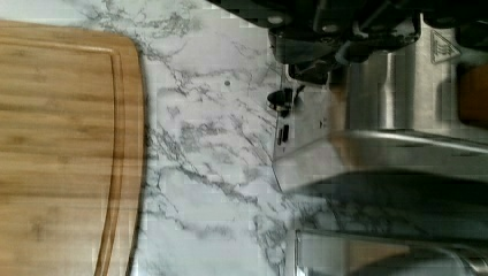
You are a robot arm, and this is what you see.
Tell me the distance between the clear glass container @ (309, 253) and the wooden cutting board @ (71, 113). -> About 24.1 centimeters.
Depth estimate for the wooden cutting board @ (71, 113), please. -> About 32.5 centimeters.
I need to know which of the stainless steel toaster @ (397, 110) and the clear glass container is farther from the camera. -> The clear glass container.
